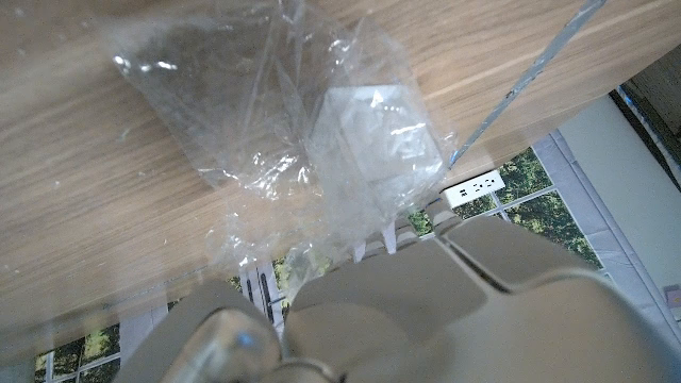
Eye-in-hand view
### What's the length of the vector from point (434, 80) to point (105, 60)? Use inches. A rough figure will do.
6 in.

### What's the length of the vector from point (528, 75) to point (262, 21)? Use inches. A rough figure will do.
9 in.

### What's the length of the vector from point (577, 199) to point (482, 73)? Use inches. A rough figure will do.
26 in.

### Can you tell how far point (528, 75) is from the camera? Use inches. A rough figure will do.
8 in.

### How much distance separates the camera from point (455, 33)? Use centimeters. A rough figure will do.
12 cm.

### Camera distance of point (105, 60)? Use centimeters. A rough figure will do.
8 cm.

